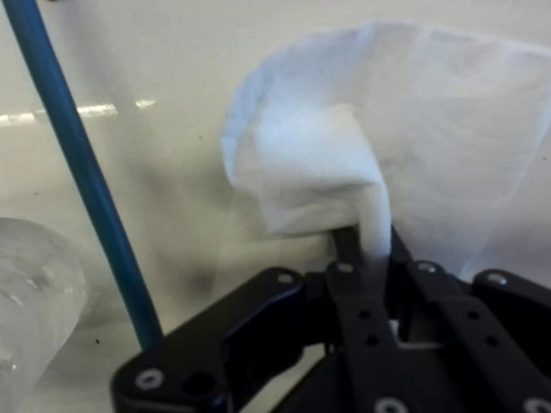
Of the spot at pixel (214, 342) and the white napkin at (447, 115), nearest the camera position is the spot at pixel (214, 342).
Of the spot at pixel (188, 345) and the spot at pixel (406, 27), nearest the camera position is the spot at pixel (188, 345).
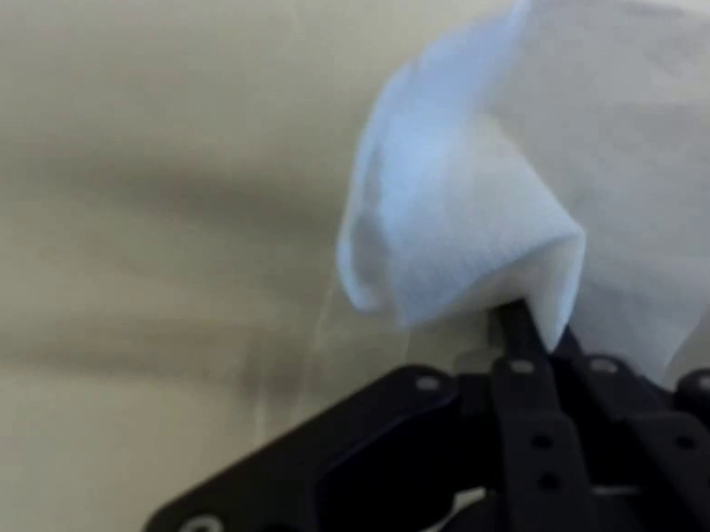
Of the spot at pixel (477, 410) and the spot at pixel (2, 249), nearest the camera position is the spot at pixel (477, 410).
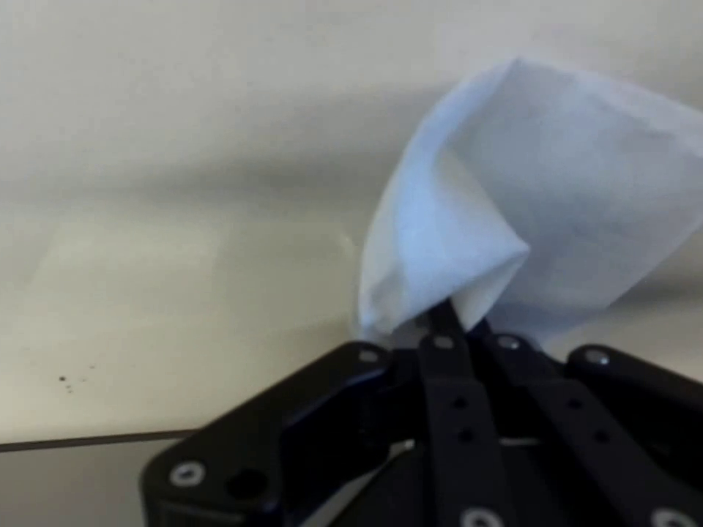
Of the spot at pixel (154, 437) and the white napkin at (575, 176), nearest the camera position is the white napkin at (575, 176).
